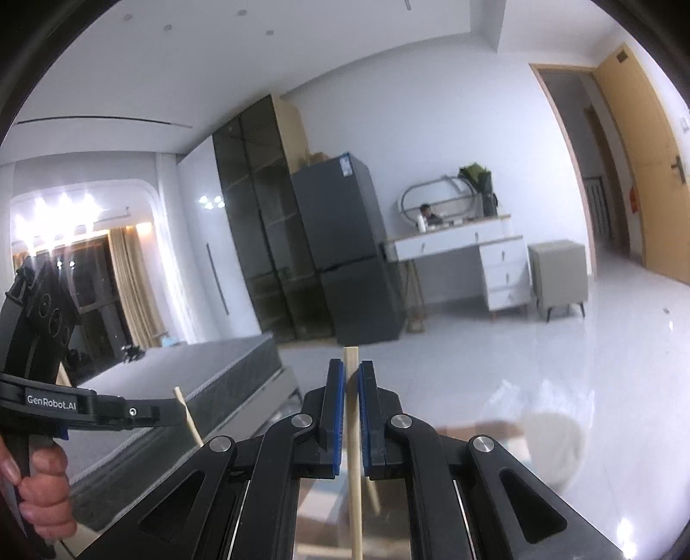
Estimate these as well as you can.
<question>Is the grey side cabinet at [558, 275] more in the foreground than the dark fridge at [345, 254]?</question>
<answer>yep</answer>
<question>Camera distance of the white dresser at [504, 275]?</question>
<answer>1.58m</answer>
<question>How far is it from the dark fridge at [345, 254] over to the grey side cabinet at [558, 275]?</question>
<answer>1.43m</answer>
<question>what depth is the spot at [164, 251] at</question>
<answer>2.34m</answer>
<question>What is the depth value of the spot at [174, 288]?</question>
<answer>2.41m</answer>
<question>The spot at [271, 357] — depth?</question>
<answer>1.24m</answer>
<question>Camera-to-spot at [330, 403] range?</question>
<answer>0.08m</answer>
<question>The spot at [489, 370] — depth?</question>
<answer>1.19m</answer>
